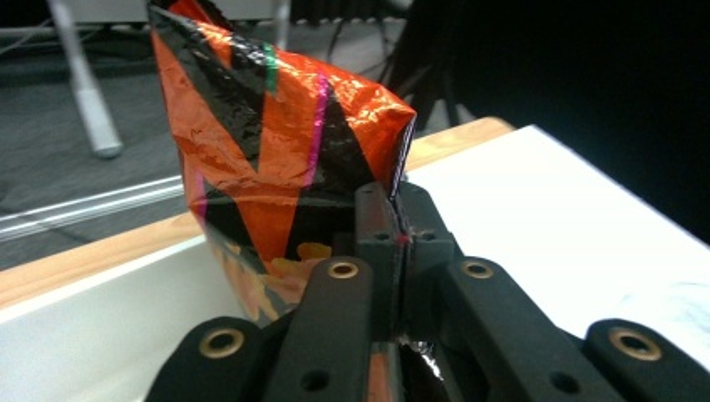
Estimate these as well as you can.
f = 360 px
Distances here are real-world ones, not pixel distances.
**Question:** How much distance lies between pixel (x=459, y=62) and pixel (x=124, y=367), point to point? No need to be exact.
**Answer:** 59 in

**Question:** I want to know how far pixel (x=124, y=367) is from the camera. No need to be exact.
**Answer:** 8 in

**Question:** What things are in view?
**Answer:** Gripper, shiny orange-and-black bag, table, white surfaces, metal leg

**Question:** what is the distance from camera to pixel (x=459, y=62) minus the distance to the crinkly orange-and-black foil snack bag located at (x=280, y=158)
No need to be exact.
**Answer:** 52 in

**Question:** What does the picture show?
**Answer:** A black gripper is holding a shiny orange-and-black bag by its edge above a table.

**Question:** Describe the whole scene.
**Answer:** A black two-fingered gripper pinches a crinkly orange-and-black bag with pink and green stripes. Below it are white surfaces and a table with a wood-coloured edge. Behind are a grey floor, a pale metal leg and a dark area on the right.

